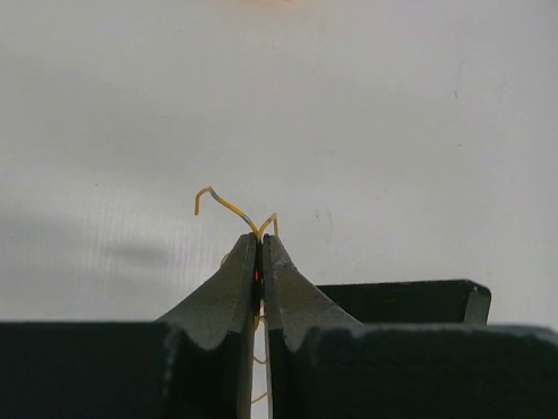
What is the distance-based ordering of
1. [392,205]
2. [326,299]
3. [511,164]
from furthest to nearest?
[511,164]
[392,205]
[326,299]

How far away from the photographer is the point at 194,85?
0.40m

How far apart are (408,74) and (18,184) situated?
44.0cm

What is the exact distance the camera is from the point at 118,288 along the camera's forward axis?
0.36 m

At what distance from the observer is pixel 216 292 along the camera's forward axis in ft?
0.31

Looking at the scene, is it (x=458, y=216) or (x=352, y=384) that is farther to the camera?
(x=458, y=216)

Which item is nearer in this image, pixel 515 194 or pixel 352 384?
pixel 352 384

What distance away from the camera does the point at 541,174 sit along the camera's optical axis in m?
0.67

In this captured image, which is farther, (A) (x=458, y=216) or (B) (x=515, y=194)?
(B) (x=515, y=194)

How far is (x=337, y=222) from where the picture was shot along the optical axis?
476 mm

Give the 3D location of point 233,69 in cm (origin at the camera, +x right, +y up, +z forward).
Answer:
(-4.4, 13.5, 42.4)

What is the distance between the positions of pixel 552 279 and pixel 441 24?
40.3 centimetres

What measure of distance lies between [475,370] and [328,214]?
44.2 cm

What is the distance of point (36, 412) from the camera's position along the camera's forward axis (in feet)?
0.10

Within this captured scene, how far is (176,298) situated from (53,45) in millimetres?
232

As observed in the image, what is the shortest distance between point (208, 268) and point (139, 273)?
6.2 cm

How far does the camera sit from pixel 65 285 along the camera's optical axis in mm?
342

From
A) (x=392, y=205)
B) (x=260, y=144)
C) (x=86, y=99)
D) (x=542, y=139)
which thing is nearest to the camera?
(x=86, y=99)

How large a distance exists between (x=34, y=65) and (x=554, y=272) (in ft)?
2.35

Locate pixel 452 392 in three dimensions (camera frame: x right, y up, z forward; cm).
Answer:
(1.2, -1.2, 3.1)

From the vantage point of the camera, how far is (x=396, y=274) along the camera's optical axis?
513 millimetres

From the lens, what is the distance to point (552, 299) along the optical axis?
2.173 ft

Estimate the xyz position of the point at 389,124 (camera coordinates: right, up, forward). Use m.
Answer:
(0.130, 0.100, 0.522)
